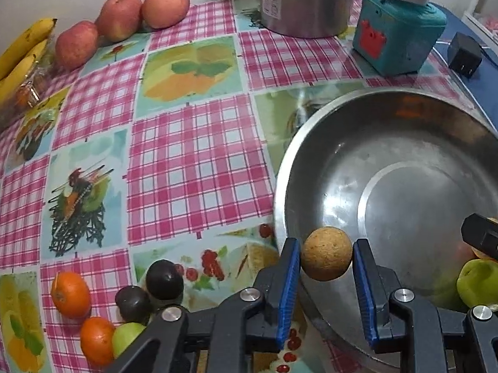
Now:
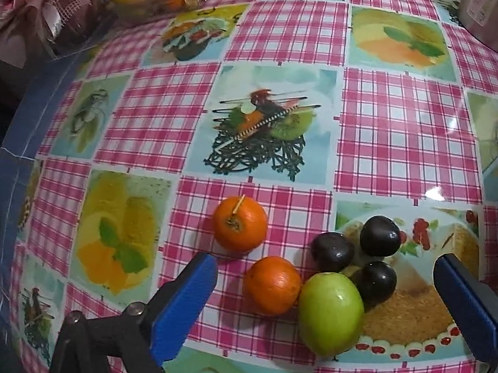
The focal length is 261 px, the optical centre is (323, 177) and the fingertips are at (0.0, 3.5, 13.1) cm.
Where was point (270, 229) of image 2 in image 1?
[95, 294]
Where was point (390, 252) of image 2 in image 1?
[177, 292]
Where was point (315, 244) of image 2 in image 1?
[117, 299]
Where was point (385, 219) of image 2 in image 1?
[163, 262]
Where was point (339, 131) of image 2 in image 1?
[127, 188]
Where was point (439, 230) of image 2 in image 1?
[229, 256]
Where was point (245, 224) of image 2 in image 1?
[67, 295]
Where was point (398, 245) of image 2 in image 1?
[180, 283]
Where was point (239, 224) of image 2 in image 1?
[63, 296]
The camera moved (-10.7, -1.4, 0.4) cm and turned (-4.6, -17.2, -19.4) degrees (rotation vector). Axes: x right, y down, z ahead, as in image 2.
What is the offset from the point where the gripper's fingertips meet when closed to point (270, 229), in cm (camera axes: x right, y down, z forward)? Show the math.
Same point in image 1: (95, 294)
Lens distortion: too large to triangulate
Depth ≈ 17.2 cm
Right of the camera ≈ -3.6 cm
Down from the camera ≈ 3.6 cm
From the fingertips = (right, down, depth) - fingertips = (-3.6, 3.6, 17.2) - (0.0, 3.5, 13.1) = (-3.6, 0.1, 4.1) cm
If I closed now, would that point be between the fingertips? no
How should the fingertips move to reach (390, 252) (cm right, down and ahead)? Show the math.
Same point in image 1: (177, 292)
Lens distortion: too large to triangulate
Depth ≈ 15.3 cm
Right of the camera ≈ 4.1 cm
Down from the camera ≈ 4.7 cm
From the fingertips = (right, down, depth) - fingertips = (4.1, 4.7, 15.3) - (0.0, 3.5, 13.1) = (4.1, 1.2, 2.2) cm
If I closed now, would that point be between the fingertips? no
